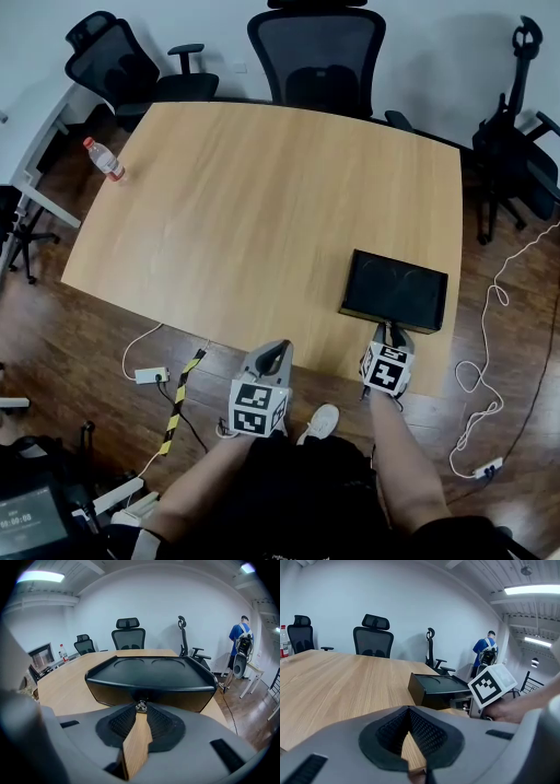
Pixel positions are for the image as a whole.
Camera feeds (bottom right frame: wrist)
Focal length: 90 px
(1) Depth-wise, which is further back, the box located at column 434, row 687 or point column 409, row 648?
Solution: point column 409, row 648
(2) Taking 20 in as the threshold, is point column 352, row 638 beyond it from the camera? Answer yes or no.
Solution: yes
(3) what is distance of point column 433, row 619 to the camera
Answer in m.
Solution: roughly 1.531 m
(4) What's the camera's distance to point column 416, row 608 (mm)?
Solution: roughly 1340 mm
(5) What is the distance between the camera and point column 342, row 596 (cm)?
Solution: roughly 77.3 cm
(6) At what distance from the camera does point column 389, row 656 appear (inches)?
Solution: roughly 44.2 in
